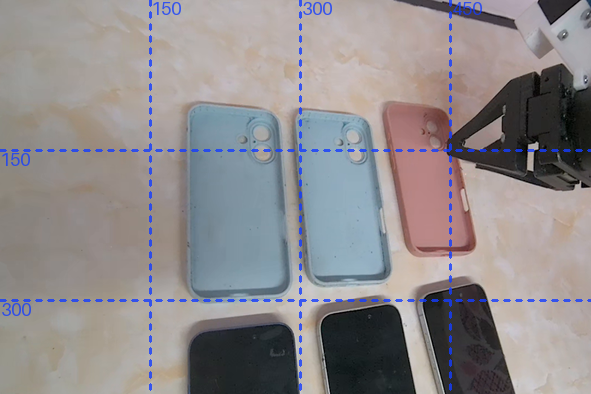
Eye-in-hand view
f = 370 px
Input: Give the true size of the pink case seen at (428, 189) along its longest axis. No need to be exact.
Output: 154 millimeters
